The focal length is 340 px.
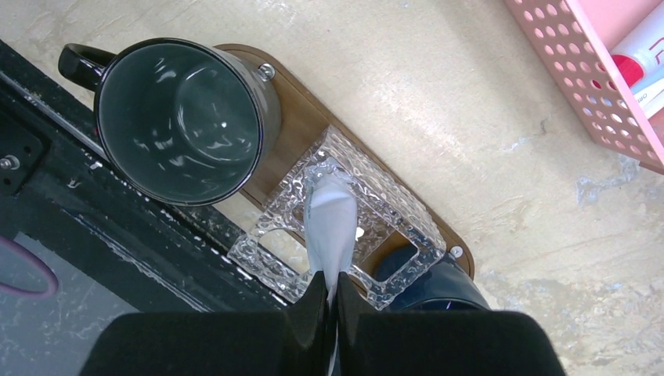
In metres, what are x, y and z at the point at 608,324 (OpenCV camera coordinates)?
(0.285, 0.139, 0.354)

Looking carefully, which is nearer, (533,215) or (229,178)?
(229,178)

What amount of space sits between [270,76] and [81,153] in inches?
7.64

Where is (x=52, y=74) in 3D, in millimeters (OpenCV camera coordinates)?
(-241, -99, 283)

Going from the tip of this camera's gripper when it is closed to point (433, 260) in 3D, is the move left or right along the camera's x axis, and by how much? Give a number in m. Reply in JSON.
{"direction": "right", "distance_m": 0.061}

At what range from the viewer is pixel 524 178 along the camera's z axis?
0.304 meters

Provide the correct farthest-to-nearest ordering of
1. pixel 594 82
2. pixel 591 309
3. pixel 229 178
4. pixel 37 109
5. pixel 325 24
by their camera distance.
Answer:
pixel 591 309
pixel 37 109
pixel 325 24
pixel 594 82
pixel 229 178

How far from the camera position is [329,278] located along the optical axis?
0.437 feet

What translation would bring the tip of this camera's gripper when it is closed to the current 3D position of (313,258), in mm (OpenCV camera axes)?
(-9, -6, 9)

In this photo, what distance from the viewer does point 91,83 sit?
182 millimetres

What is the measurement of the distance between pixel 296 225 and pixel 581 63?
0.215 meters

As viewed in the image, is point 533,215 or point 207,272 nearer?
point 533,215

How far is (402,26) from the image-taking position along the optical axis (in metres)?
0.266

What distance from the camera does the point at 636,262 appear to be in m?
0.329

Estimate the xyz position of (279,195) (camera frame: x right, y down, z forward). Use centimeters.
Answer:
(-3.4, 0.2, 20.1)

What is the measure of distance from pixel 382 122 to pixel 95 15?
24.6cm

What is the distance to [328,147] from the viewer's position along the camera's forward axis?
0.644 feet

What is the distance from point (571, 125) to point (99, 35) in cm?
39.9

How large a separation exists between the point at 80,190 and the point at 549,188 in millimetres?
432

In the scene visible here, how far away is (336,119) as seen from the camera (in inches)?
10.67

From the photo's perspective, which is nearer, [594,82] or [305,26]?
[594,82]

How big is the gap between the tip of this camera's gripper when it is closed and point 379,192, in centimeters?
7.1

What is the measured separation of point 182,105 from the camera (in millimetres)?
252

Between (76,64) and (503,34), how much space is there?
0.289m

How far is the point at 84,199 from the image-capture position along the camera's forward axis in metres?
0.315

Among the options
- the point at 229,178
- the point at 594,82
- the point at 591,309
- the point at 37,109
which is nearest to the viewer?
the point at 229,178

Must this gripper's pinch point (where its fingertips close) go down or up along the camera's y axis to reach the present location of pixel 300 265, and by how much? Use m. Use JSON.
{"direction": "down", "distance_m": 0.036}
